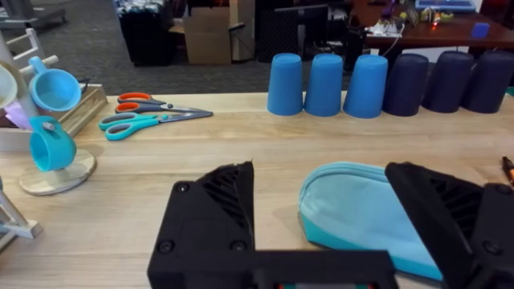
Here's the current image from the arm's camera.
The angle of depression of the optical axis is 36 deg.
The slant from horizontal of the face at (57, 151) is 77 deg.
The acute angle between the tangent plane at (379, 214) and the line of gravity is 30 deg.
